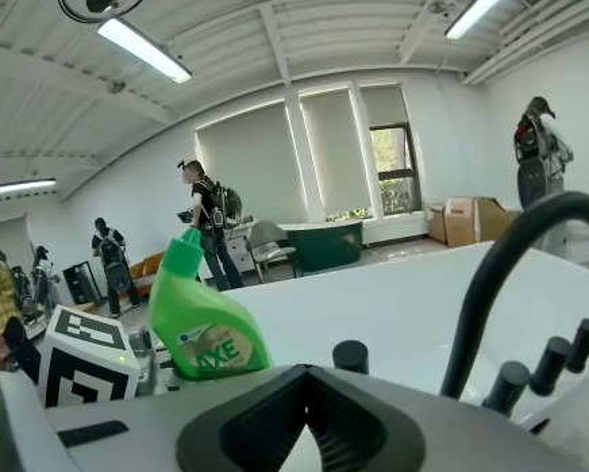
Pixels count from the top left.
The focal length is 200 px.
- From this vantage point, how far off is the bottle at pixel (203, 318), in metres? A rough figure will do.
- 0.15 metres
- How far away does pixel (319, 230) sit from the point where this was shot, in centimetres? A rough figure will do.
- 241 centimetres
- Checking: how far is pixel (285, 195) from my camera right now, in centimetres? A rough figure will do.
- 312 centimetres
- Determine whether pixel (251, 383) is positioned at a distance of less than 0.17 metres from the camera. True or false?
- True
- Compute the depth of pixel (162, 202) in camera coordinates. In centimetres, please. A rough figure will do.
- 317 centimetres
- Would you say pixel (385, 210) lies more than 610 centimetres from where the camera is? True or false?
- False
